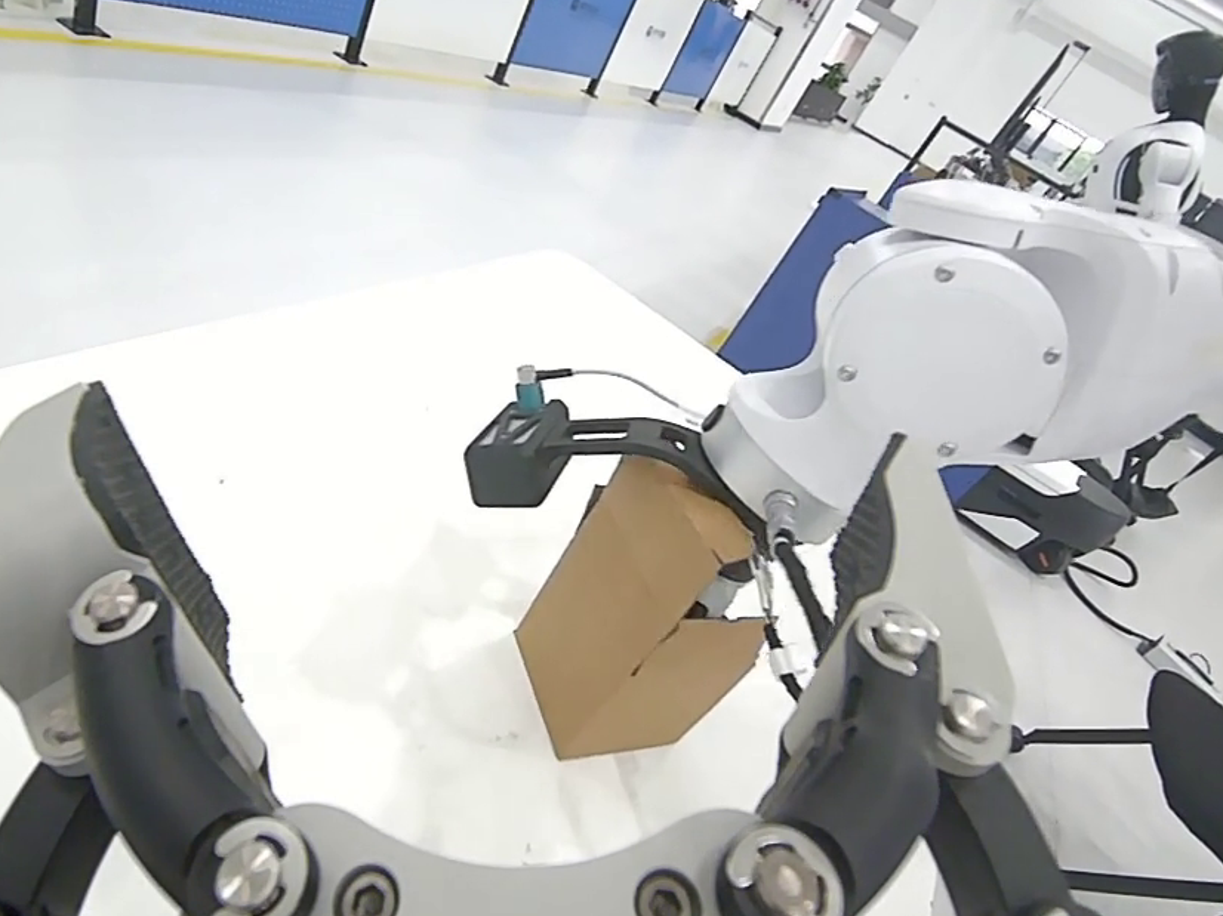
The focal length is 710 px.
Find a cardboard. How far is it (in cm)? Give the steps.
Pixel: (619, 671)
Opposite edges: (553, 571), (730, 687)
Size in the image = √((730 − 553)² + (687 − 571)²) = 212 px
Physical size ≈ 10.6 cm
Depth = focal length × physical size / size in the image = 710 × 10.6 / 212 = 35.5 cm
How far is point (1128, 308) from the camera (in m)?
0.232
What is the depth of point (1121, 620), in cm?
231.9
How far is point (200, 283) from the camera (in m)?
1.732
